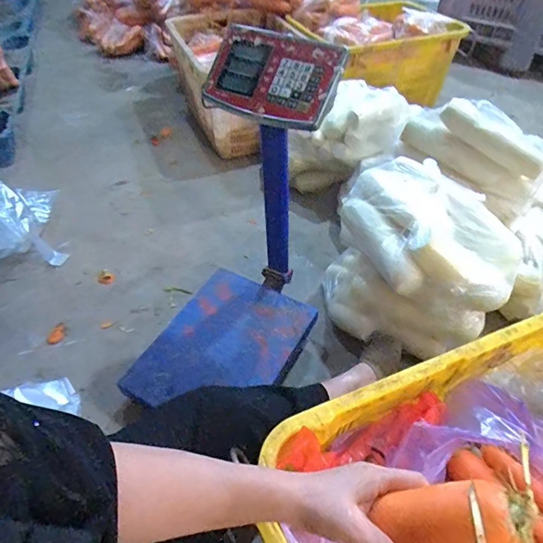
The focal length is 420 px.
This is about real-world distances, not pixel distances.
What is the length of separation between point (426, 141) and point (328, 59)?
0.519 m

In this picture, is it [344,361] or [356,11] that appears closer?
[344,361]

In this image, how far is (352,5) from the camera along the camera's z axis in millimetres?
1742

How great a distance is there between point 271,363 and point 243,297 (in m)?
0.202

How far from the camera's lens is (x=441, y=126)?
1.052m

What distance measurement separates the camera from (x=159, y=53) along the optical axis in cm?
254.0

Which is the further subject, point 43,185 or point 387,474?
point 43,185

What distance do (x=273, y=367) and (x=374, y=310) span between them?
0.941 ft

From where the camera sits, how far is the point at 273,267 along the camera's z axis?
3.642ft

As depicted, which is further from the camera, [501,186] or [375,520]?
[501,186]

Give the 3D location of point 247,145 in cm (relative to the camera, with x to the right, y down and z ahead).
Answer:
(-9.4, -49.0, 162.0)

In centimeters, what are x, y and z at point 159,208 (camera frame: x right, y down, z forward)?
(-40.1, -22.5, 148.8)

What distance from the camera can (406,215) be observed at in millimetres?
890

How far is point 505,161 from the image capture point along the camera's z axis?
100.4 cm

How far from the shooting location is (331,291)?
44.80 inches

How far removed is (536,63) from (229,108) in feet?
7.179

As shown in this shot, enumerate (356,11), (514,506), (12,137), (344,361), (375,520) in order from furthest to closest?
(356,11) → (12,137) → (344,361) → (375,520) → (514,506)

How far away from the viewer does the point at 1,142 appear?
1491 mm

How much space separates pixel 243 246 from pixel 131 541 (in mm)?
1026

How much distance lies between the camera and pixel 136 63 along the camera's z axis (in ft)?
8.393

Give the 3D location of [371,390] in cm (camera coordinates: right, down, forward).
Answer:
(14.0, 16.7, 58.4)

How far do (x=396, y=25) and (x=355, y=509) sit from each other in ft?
6.444

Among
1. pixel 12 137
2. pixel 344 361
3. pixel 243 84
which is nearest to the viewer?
pixel 243 84
